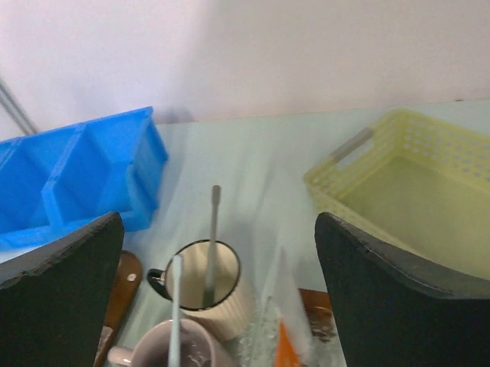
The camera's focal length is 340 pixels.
Prompt: Compute the depth of the cream mug at (224, 317) in camera coordinates.
Response: It's roughly 36.1cm from the lens.

Prompt: How far left or right of the fingertips is the cream mug at (224, 317)?
Response: From here, 0.6cm to the right.

